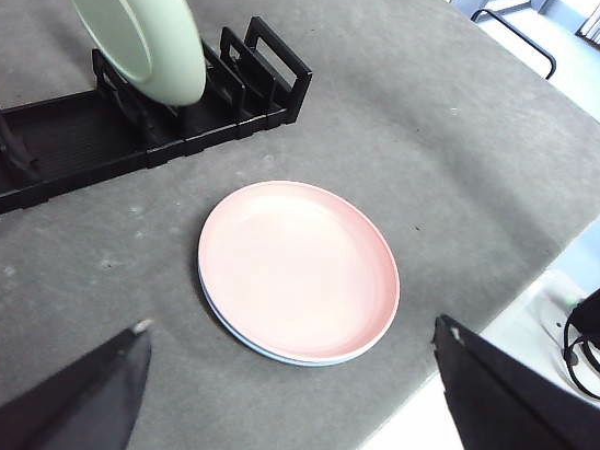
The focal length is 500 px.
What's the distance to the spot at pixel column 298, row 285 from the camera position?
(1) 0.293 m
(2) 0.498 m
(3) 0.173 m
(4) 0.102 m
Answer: 2
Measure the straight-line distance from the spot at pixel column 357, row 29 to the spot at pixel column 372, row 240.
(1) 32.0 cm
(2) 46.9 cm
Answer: 2
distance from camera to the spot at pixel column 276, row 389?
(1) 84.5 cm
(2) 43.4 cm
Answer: 2
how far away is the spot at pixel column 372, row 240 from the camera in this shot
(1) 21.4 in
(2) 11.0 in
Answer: 1
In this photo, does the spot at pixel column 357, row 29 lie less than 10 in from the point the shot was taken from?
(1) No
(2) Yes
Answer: 1
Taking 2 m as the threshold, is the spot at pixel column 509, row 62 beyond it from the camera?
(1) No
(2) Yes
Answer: 1
